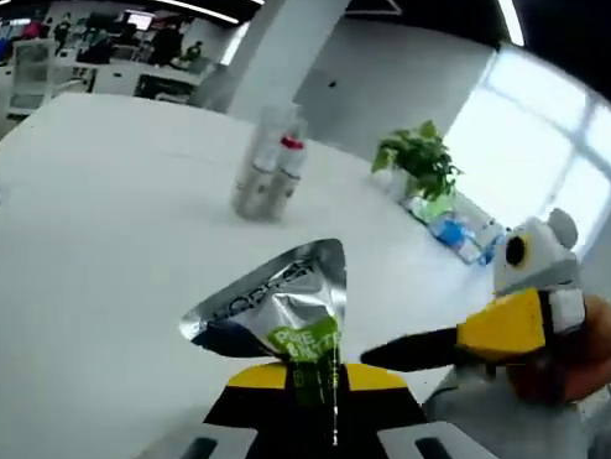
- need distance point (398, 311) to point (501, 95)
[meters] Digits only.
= 2.613
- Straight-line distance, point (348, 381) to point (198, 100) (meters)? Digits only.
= 2.139
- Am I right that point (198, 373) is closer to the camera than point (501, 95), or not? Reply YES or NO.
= YES
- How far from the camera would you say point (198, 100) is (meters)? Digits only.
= 1.739
